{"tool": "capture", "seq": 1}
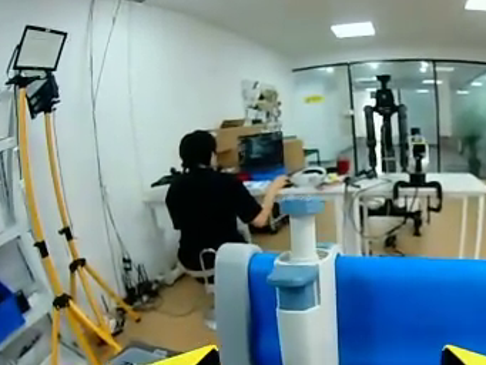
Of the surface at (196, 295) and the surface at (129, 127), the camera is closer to the surface at (196, 295).
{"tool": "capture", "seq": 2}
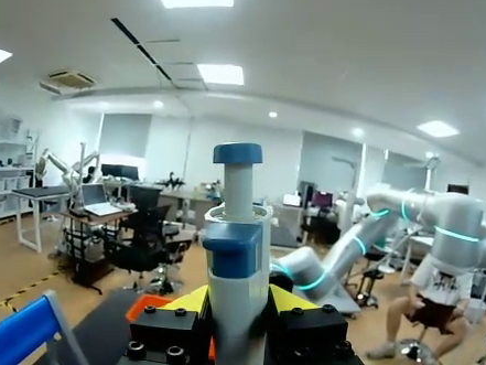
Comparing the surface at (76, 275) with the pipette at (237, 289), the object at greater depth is the surface at (76, 275).
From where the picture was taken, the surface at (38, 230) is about 2.1 metres away.
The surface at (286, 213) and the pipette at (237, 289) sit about 5.1 metres from each other.
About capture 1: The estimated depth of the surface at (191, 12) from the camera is 3.1 metres.
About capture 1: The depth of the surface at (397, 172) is 2.8 metres.
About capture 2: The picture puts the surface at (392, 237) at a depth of 3.6 metres.
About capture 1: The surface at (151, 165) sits 2.8 metres from the camera.
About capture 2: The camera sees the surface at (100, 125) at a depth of 5.5 metres.
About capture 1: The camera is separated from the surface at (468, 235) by 2.2 metres.
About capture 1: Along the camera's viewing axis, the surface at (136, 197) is 2.6 metres out.
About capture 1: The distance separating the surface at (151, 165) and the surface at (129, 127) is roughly 0.4 metres.
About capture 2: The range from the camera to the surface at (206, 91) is 3.7 metres.
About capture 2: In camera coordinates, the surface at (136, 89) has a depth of 3.7 metres.
